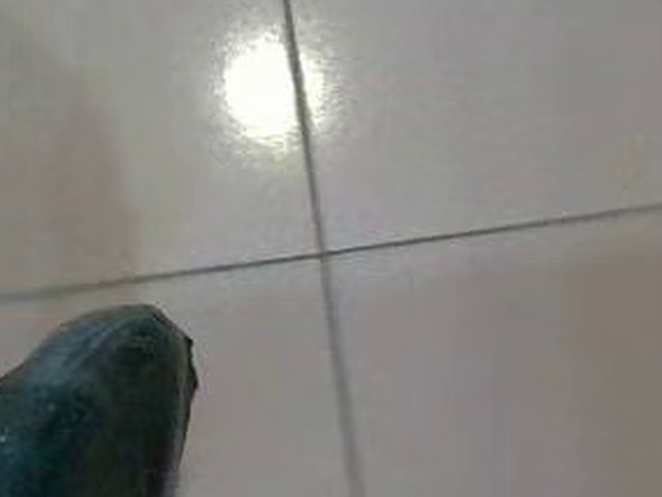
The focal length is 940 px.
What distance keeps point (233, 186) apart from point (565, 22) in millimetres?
271

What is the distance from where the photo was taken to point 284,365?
660 millimetres

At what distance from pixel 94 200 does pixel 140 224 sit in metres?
0.035

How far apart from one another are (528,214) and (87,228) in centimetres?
31.0

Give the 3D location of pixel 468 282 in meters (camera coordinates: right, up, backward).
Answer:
(0.099, -0.025, -0.670)

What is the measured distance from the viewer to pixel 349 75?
0.676 metres

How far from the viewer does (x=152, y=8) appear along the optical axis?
67.0 centimetres

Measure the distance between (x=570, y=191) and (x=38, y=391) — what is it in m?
0.637

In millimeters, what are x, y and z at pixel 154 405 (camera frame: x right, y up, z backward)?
(-17, -15, -90)

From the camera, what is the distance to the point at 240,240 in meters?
0.665

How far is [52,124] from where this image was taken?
0.664 meters

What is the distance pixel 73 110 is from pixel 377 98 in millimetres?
210

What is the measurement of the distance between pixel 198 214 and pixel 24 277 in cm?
12.5

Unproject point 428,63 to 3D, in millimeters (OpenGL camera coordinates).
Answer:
(71, 131, -681)

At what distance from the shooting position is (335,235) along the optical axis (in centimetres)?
67.0

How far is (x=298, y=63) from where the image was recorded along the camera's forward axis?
0.675 m

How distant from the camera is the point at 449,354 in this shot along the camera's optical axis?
668mm

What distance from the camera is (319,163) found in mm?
673
